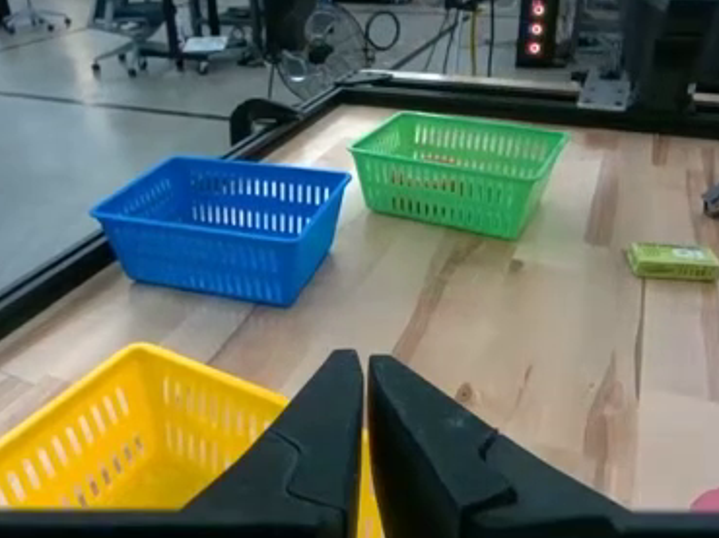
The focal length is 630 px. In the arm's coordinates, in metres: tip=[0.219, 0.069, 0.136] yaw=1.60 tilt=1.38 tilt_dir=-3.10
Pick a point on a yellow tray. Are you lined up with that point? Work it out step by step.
Yellow tray: at (133, 439)
Where the gripper would land if lowered straight down: below the picture
Gap right in the picture: about -0.107 m
Gap up in the picture: about 0.144 m
Picture right, in the arm's axes = (cos(yaw), sin(yaw)) = (cos(1.60), sin(1.60)) = (-0.029, 1.000)
Picture up, in the arm's axes = (-sin(yaw), cos(yaw)) = (-1.000, -0.029)
Move = gap right * picture right + gap up * picture up = -0.107 * (-0.029, 1.000) + 0.144 * (-1.000, -0.029) = (-0.141, -0.111) m
New position = tip + move = (0.219, 0.069) + (-0.141, -0.111) = (0.078, -0.042) m
Length of the move = sqrt((-0.141)^2 + (-0.111)^2) = 0.179 m
Lined up (within 0.02 m)? 0.179 >= 0.02, so no
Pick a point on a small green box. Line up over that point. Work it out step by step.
Small green box: at (659, 261)
Where the gripper would land if lowered straight down: below the picture
Gap right in the picture: about 0.249 m
Gap up in the picture: about 0.327 m
Picture right, in the arm's axes = (cos(yaw), sin(yaw)) = (cos(1.60), sin(1.60)) = (-0.029, 1.000)
Picture up, in the arm's axes = (-sin(yaw), cos(yaw)) = (-1.000, -0.029)
Move = gap right * picture right + gap up * picture up = 0.249 * (-0.029, 1.000) + 0.327 * (-1.000, -0.029) = (-0.334, 0.240) m
New position = tip + move = (0.219, 0.069) + (-0.334, 0.240) = (-0.115, 0.309) m
Length of the move = sqrt((-0.334)^2 + 0.240^2) = 0.411 m
Lined up before moving (within 0.02 m)? 0.411 >= 0.02, so no
